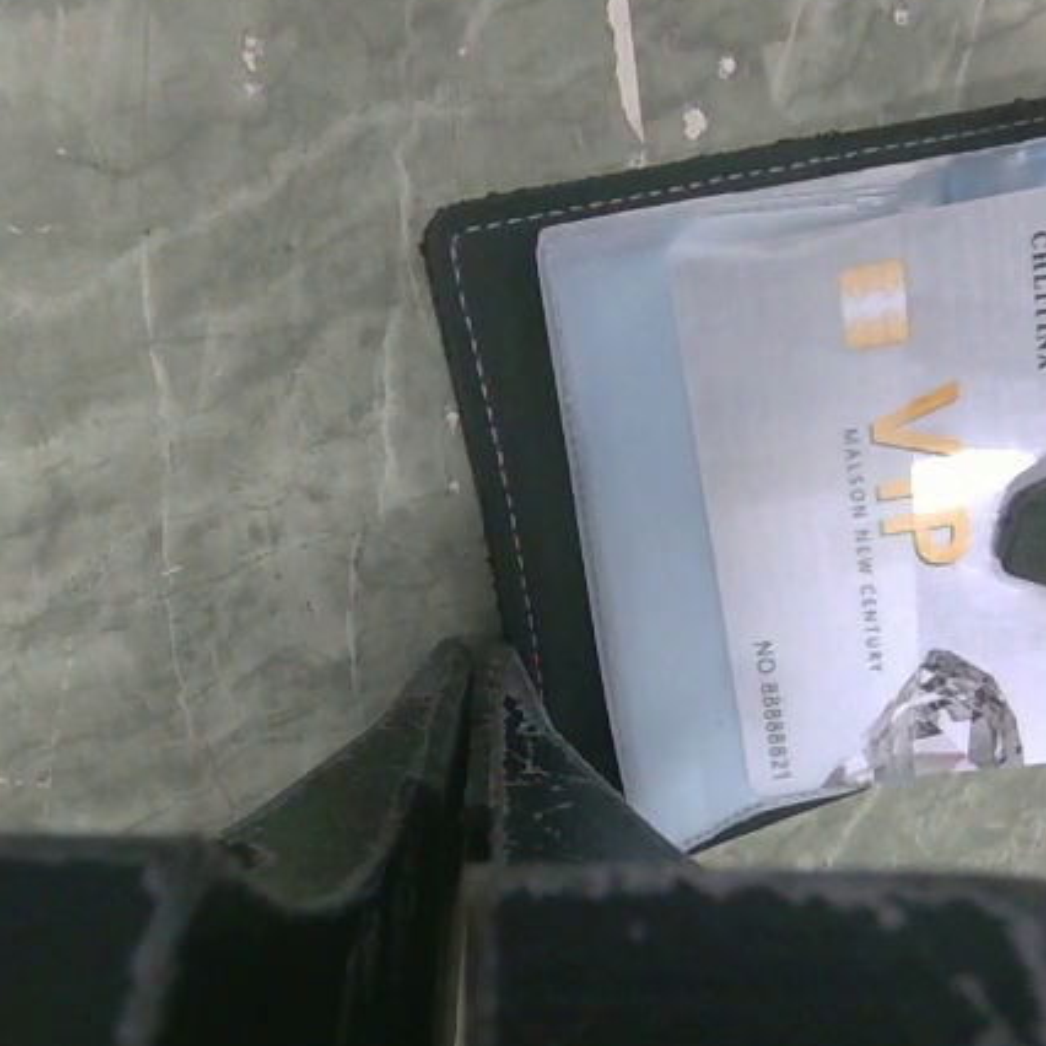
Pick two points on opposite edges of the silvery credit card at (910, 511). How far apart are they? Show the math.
True size ≈ 8.6 cm
Opposite edges: (875, 219), (941, 770)
Apparent size = √((941 - 875)² + (770 - 219)²) = 555 px
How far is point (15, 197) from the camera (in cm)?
12.1
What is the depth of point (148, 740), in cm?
14.1
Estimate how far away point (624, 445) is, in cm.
14.4
